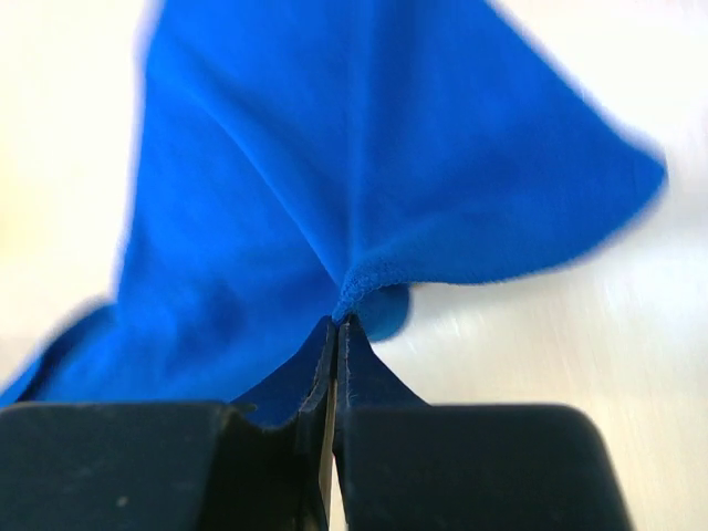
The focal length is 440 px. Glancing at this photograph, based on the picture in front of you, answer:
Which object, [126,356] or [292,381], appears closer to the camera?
[292,381]

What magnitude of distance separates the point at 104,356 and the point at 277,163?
0.208 m

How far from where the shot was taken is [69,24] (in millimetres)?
280

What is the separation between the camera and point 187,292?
270 millimetres

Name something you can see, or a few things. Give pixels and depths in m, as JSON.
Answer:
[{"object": "blue towel", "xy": [332, 166], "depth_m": 0.222}]

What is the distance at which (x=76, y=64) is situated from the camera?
11.24 inches

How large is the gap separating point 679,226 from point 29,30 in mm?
403

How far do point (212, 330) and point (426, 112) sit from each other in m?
0.176

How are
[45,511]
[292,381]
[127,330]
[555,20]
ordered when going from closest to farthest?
[45,511] → [292,381] → [555,20] → [127,330]

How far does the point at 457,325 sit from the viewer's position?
0.228 metres

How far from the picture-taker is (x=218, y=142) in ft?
0.813

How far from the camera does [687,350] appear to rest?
190mm

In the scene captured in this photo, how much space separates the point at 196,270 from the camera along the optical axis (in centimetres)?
26.5

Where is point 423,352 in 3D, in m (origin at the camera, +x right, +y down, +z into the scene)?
(0.037, 0.046, 0.240)

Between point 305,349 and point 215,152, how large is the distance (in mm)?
178

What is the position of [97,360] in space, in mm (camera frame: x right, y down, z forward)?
(-192, 68, 322)

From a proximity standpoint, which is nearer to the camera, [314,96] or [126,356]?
[314,96]

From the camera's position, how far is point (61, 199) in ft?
1.062
